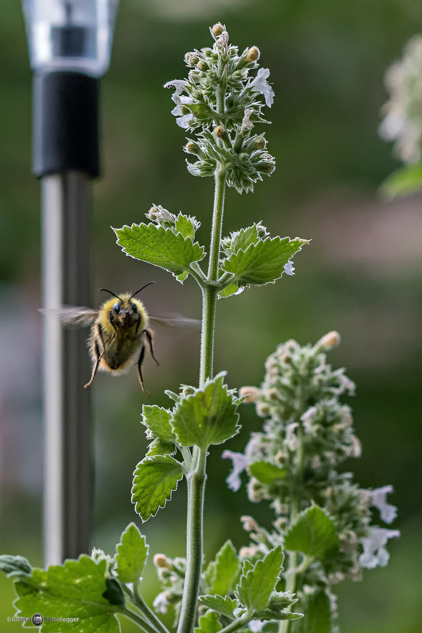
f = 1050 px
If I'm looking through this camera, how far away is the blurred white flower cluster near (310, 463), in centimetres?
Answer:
24.6 centimetres.
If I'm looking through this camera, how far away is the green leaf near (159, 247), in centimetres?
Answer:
19.7 centimetres.
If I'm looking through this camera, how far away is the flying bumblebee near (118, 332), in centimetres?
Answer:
25.0 centimetres.
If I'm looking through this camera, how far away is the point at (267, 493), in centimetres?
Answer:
24.4 centimetres.
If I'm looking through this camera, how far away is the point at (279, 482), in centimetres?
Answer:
24.3 centimetres.
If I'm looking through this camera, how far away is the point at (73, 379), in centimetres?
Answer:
26.5 centimetres.
